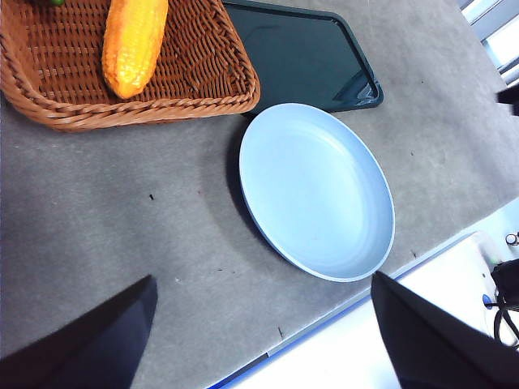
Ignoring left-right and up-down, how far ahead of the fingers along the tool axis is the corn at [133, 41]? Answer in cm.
20.9 centimetres
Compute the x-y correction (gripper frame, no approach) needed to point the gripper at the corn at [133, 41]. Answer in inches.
left 4.1 inches; up 3.2 inches
